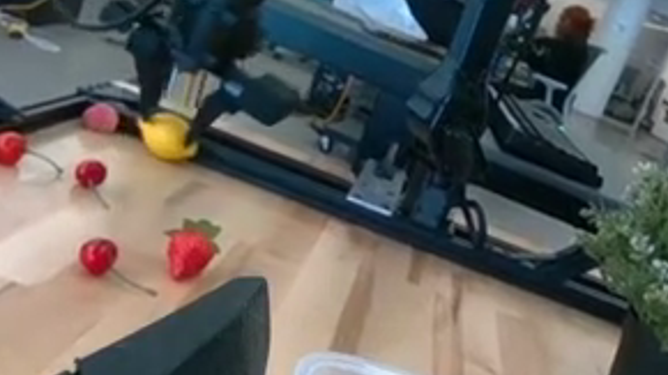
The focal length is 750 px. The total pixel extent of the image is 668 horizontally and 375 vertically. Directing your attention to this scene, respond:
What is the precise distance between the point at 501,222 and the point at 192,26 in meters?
0.417

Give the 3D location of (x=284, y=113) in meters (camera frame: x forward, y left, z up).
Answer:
(0.678, 0.042, 0.066)

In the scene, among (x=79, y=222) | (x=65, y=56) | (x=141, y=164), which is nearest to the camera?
(x=79, y=222)

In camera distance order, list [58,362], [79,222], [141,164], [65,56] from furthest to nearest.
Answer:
1. [65,56]
2. [141,164]
3. [79,222]
4. [58,362]

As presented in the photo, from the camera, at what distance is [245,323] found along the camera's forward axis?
0.095 m

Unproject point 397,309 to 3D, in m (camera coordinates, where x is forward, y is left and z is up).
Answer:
(0.607, -0.053, -0.099)

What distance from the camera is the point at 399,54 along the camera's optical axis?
3.308 ft

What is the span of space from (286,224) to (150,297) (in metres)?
0.213

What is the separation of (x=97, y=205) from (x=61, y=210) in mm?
34

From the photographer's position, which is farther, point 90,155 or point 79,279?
point 90,155

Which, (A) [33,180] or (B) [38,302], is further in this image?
(A) [33,180]

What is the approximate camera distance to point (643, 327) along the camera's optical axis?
0.526 m

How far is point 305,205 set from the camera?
76.4 centimetres

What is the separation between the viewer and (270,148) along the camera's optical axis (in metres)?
0.845

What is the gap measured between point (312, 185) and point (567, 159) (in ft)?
1.492

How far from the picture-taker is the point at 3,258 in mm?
493

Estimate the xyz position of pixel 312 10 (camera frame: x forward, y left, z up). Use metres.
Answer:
(1.123, 0.029, 0.265)

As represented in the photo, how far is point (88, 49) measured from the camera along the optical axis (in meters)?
3.814

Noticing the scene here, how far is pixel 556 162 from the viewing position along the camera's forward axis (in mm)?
1054

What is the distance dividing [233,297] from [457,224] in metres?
0.711

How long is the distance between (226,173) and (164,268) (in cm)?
23.5

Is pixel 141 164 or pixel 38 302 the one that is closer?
pixel 38 302

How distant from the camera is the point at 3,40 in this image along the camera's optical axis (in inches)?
138.36
